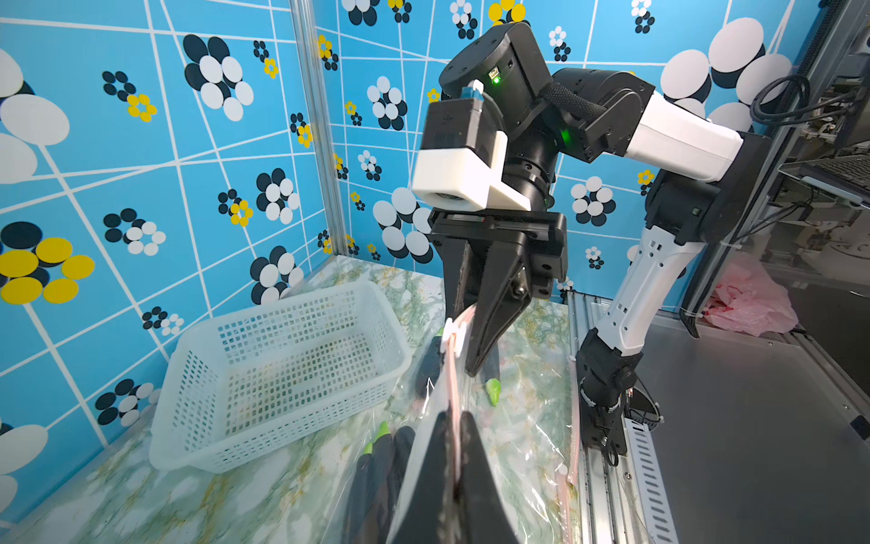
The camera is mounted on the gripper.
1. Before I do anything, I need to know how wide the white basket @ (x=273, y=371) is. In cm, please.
I'd put it at 25.7 cm.
